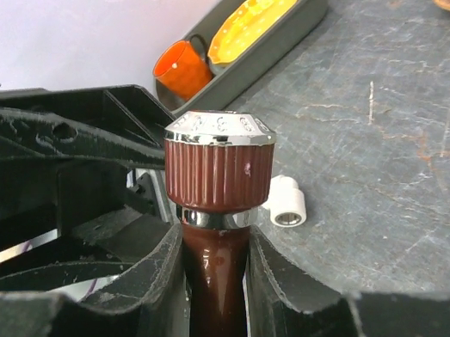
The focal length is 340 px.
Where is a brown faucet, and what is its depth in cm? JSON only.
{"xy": [218, 151], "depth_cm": 10.0}
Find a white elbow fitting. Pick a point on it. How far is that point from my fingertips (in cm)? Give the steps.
Where the fingertips would meet: at (217, 231), depth ~ 14.9 cm
White elbow fitting: at (286, 203), depth ~ 35.2 cm
Ahead = object depth - fingertip depth = 35.2 - 14.9 = 20.3 cm
Right of the fingertips ~ 6.9 cm
Down from the fingertips ~ -0.1 cm
Straight-line distance = sqrt(ahead**2 + right**2 + down**2) = sqrt(20.3**2 + 6.9**2 + (-0.1)**2) = 21.4 cm
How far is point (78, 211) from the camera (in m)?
0.198
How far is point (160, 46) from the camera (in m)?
0.720
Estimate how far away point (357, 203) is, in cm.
34.0
